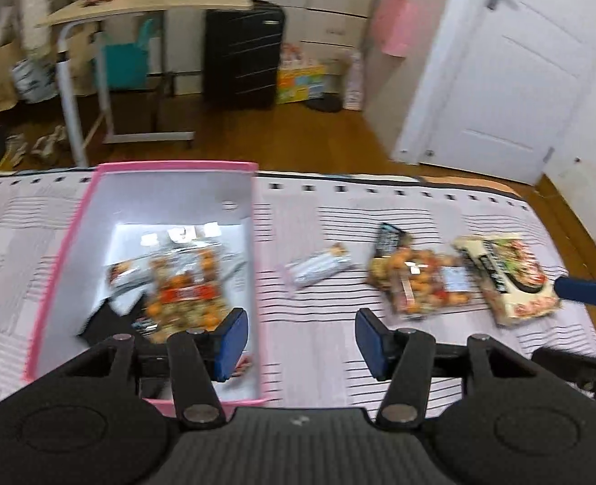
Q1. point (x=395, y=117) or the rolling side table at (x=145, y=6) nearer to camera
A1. The rolling side table at (x=145, y=6) is closer.

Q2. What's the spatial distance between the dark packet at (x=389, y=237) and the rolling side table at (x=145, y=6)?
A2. About 79.4 centimeters.

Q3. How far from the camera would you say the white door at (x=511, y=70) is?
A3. About 112.6 centimeters.

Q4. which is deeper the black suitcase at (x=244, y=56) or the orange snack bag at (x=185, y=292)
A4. the black suitcase

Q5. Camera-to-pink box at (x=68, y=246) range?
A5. The pink box at (x=68, y=246) sits about 29.6 centimeters away.

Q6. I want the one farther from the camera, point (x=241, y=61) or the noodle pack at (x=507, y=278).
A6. Point (x=241, y=61) is further.

